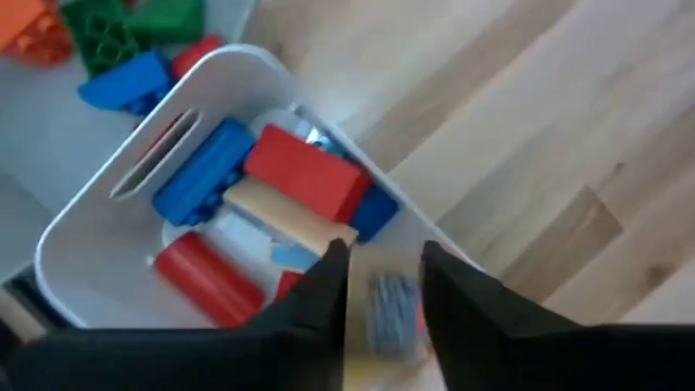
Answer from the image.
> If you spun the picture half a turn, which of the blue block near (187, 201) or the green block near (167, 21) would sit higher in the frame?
the blue block
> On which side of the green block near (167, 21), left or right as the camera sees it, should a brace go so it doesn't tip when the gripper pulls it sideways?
right
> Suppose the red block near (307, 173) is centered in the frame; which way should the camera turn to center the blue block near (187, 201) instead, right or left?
left
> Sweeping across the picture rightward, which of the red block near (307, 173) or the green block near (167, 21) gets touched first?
the green block
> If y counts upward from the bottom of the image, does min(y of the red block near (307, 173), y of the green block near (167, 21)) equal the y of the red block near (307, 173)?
yes
